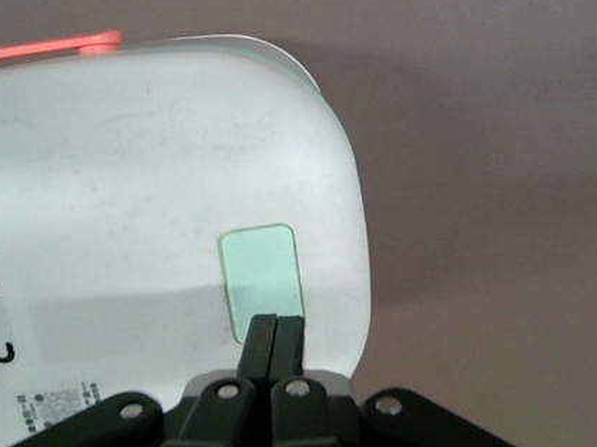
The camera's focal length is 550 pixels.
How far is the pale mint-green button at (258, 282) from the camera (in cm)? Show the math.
True span: about 2.6 cm
Opposite edges: (223, 288), (299, 277)
Span in pixels = sqrt((299 - 223)^2 + (288 - 277)^2) = 77 px
Depth = focal length * true span / span in pixels = 550 * 2.6 / 77 = 18.6 cm
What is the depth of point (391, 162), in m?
0.369
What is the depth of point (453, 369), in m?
0.412
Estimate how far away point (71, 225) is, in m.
0.177
